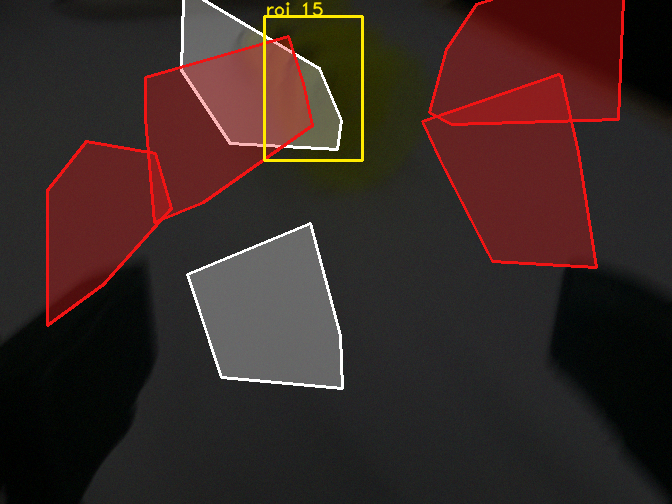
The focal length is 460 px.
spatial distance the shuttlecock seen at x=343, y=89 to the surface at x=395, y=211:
0.07 m
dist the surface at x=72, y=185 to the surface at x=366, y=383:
0.14 m
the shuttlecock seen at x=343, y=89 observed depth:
0.22 m
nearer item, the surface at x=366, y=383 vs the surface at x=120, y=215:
the surface at x=366, y=383
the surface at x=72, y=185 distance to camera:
0.18 m
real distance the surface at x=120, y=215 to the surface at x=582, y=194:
0.23 m
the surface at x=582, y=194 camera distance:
0.25 m
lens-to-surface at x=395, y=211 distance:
0.21 m
